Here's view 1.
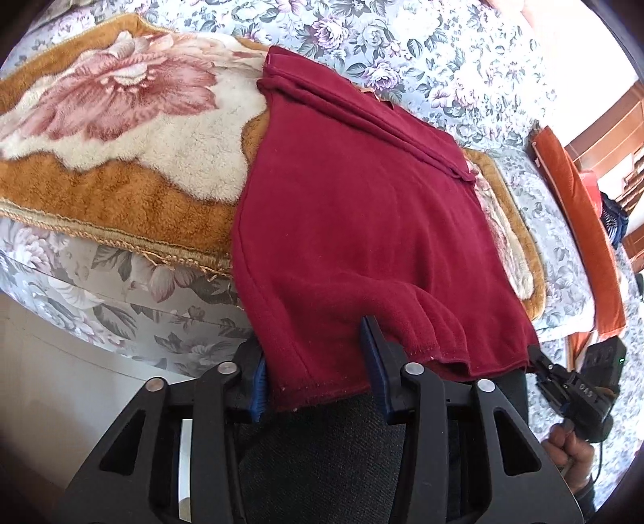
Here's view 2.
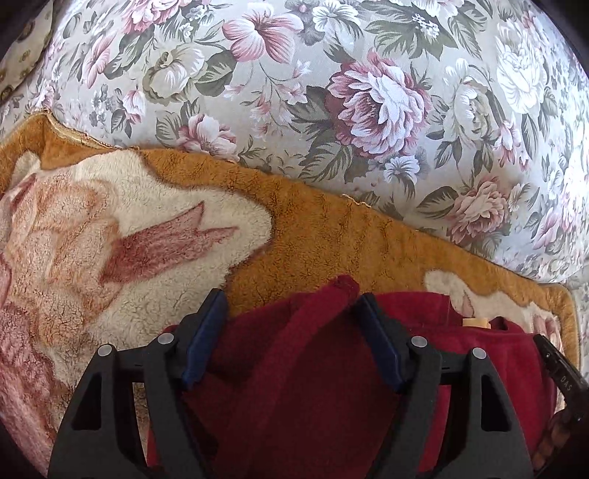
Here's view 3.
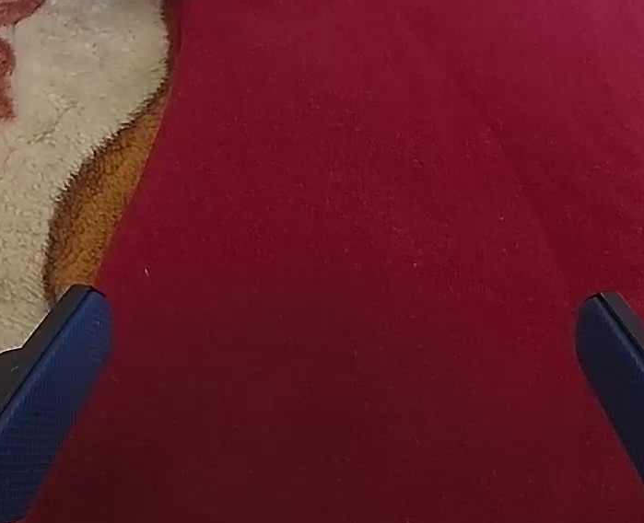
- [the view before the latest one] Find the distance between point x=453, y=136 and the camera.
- About 142 mm from the camera.
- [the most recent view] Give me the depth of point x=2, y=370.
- It's about 84 mm away.
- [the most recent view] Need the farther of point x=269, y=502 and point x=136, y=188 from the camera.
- It's point x=136, y=188.
